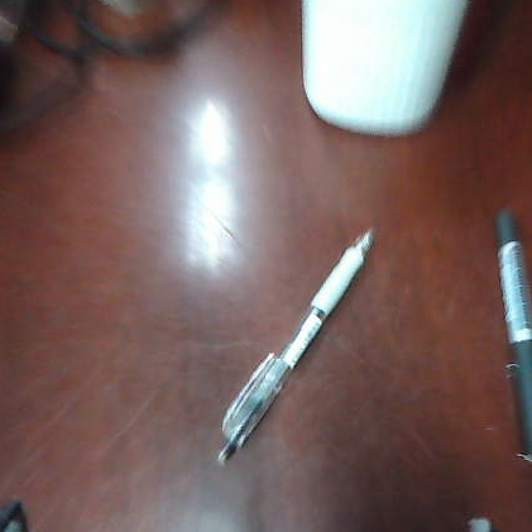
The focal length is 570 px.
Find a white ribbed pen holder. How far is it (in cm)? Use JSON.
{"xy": [378, 52], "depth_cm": 30.8}
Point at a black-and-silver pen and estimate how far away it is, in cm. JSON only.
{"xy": [521, 324], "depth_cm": 29.4}
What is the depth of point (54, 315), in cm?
31.0
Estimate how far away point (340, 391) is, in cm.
28.4
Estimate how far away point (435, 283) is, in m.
0.310
